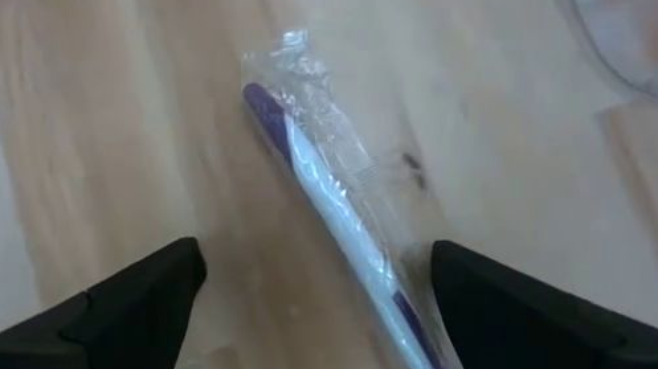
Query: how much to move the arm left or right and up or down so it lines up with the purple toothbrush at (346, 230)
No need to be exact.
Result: 6 mm to the right and 13 mm up in the gripper frame.
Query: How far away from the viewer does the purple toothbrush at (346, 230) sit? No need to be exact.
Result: Looks like 95 mm.
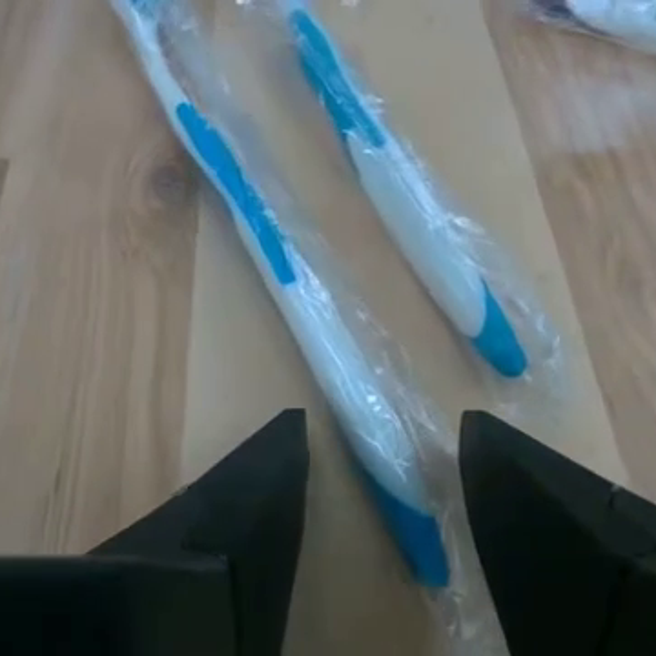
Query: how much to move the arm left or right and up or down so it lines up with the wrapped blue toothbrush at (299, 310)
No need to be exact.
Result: 17 mm to the left and 22 mm up in the gripper frame.
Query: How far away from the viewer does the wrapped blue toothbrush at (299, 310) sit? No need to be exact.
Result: Looks like 109 mm.
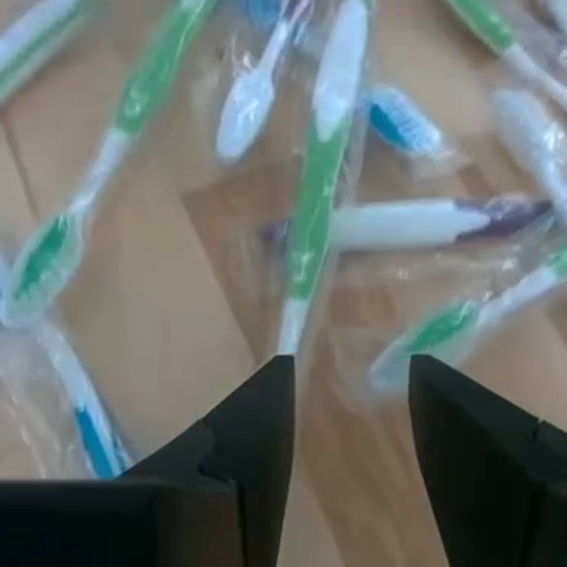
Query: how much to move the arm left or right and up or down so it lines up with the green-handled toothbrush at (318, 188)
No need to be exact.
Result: 9 mm to the left and 31 mm up in the gripper frame.
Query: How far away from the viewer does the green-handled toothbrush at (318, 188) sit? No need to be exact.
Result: Looks like 156 mm.
